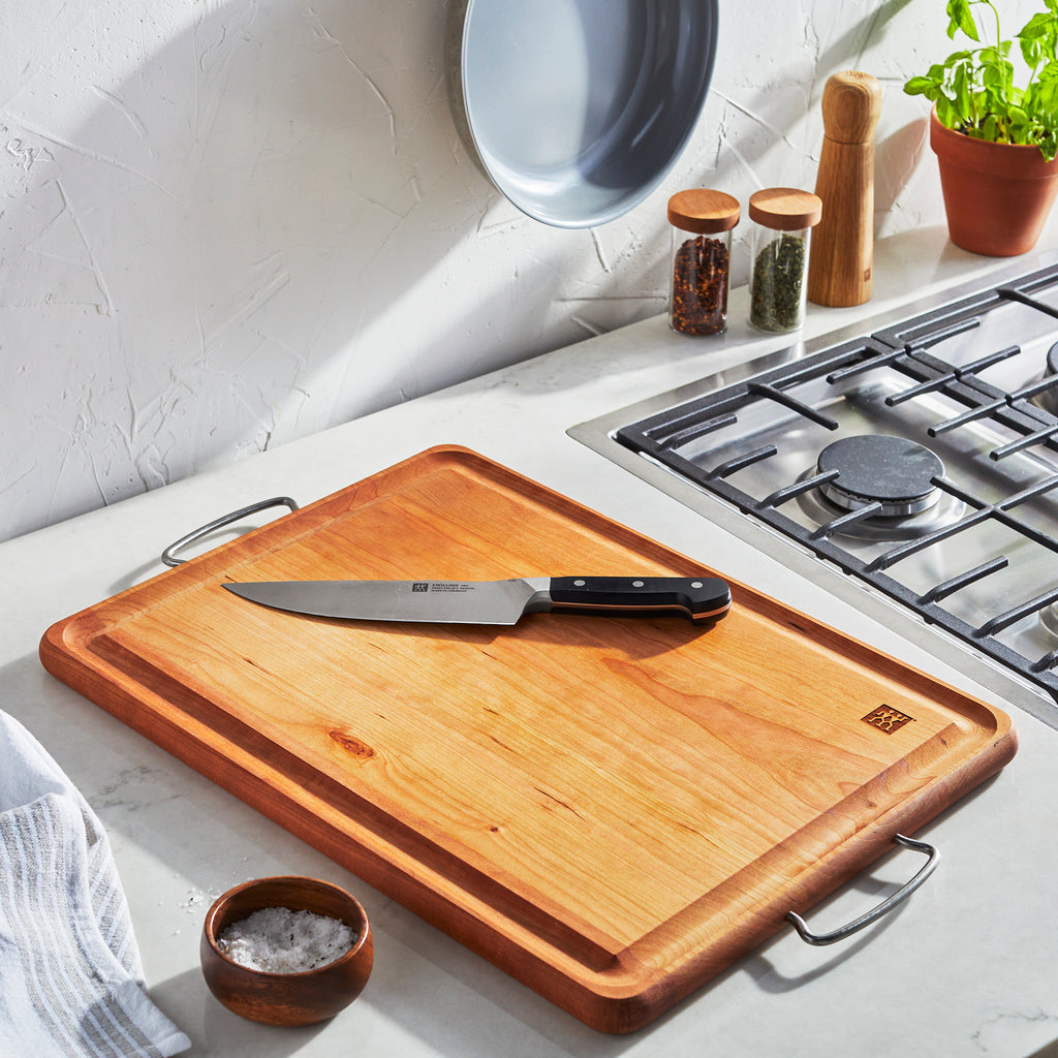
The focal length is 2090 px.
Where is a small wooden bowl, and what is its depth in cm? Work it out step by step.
Location: (285, 986)
Opposite edges: (199, 953), (372, 957)
Size in the image = sqrt((372 - 199)**2 + (957 - 953)**2) = 173 px
Real size ~ 9.5 cm
Distance from the camera = focal length * real size / size in the image = 2090 * 9.5 / 173 = 114.8 cm
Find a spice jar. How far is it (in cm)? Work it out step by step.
Location: (701, 259)
Opposite edges: (697, 334), (704, 187)
Size in the image = sqrt((704 - 697)**2 + (334 - 187)**2) = 147 px
Real size ~ 12.2 cm
Distance from the camera = focal length * real size / size in the image = 2090 * 12.2 / 147 = 173.5 cm
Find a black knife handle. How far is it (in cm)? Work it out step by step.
Location: (643, 596)
Opposite edges: (552, 591), (729, 598)
Size in the image = sqrt((729 - 552)**2 + (598 - 591)**2) = 177 px
Real size ~ 11.9 cm
Distance from the camera = focal length * real size / size in the image = 2090 * 11.9 / 177 = 140.5 cm
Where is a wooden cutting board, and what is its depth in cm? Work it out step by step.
Location: (536, 737)
Opposite edges: (55, 625), (929, 818)
Size in the image = sqrt((929 - 55)**2 + (818 - 625)**2) = 895 px
Real size ~ 56.0 cm
Distance from the camera = focal length * real size / size in the image = 2090 * 56.0 / 895 = 130.8 cm
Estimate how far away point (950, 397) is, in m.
1.701
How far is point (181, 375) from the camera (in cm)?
155.4
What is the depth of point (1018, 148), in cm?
181.8
